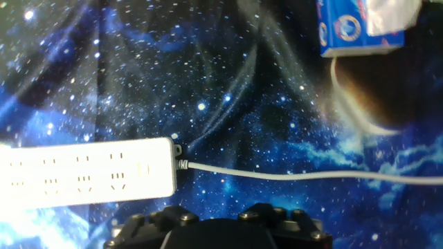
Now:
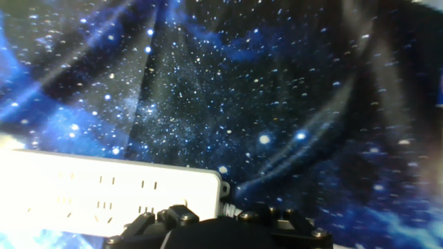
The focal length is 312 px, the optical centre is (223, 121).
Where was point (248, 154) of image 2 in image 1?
[191, 120]
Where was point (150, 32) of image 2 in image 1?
[96, 41]
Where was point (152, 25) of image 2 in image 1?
[97, 36]
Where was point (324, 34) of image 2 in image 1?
[227, 20]
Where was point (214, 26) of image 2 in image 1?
[145, 28]
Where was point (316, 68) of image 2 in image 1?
[228, 46]
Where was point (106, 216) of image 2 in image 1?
[87, 187]
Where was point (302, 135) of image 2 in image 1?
[228, 98]
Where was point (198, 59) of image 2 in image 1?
[138, 55]
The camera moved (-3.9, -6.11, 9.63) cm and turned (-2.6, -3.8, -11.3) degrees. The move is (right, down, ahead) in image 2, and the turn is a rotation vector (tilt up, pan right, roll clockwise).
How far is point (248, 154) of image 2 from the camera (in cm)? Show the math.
Match in image 1: (191, 120)
Lens distortion: small
With the camera's turn undone = (191, 120) rotated by (2.6, 3.8, 11.3) degrees = (214, 102)
Disparity in y = 102 − 154 = -52 px
Pixels from centre = 102 − 121 = -19 px
Depth = (focal length × move down − pixels from centre × move ahead) ÷ disparity = (312 × (-6.11) − (-19) × 9.63) ÷ (-52) = (-1906.32 − (-182.97)) ÷ (-52) = -1723.35 ÷ (-52) = 33.1 cm
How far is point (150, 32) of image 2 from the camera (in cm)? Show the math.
Match in image 1: (96, 41)
Lens distortion: small
With the camera's turn undone = (96, 41) rotated by (2.6, 3.8, 11.3) degrees = (137, 7)
Disparity in y = 7 − 32 = -25 px
Pixels from centre = 7 − 121 = -114 px
Depth = (focal length × move down − pixels from centre × move ahead) ÷ disparity = (312 × (-6.11) − (-114) × 9.63) ÷ (-25) = (-1906.32 − (-1097.82)) ÷ (-25) = -808.5 ÷ (-25) = 32.3 cm
